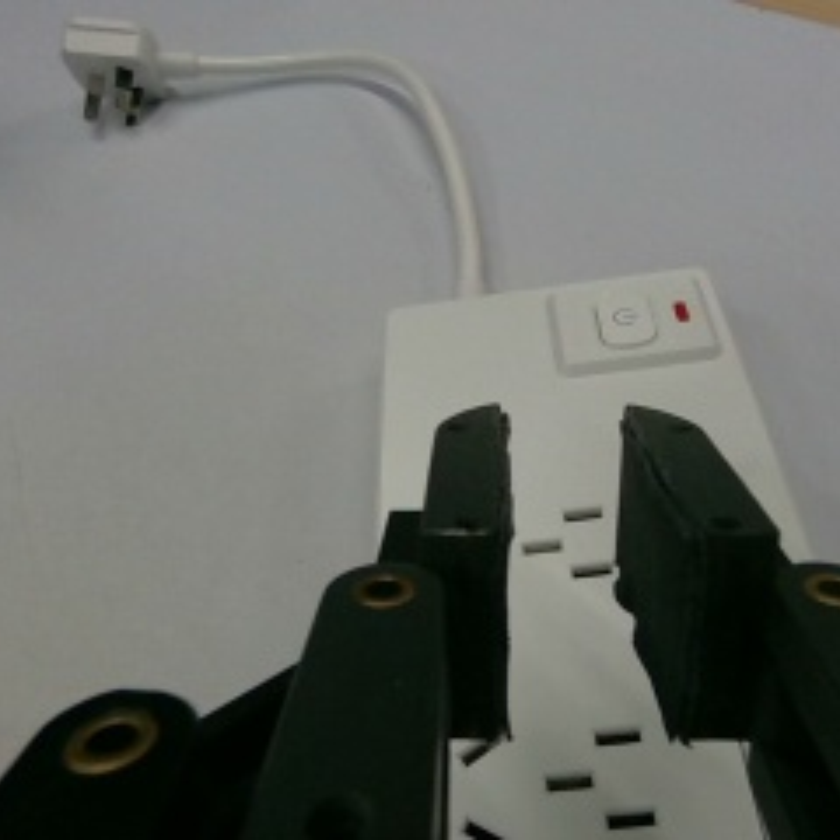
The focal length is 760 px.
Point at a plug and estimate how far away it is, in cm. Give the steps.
Position in the image: (113, 61)
Endpoints: (71, 71), (162, 71)
Apparent size = 162 − 71 = 91 px
Physical size ≈ 3.7 cm
Distance from the camera = focal length × physical size / apparent size = 760 × 3.7 / 91 = 30.9 cm
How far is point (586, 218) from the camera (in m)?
0.252
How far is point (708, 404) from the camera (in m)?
0.167
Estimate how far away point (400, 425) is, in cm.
17.5
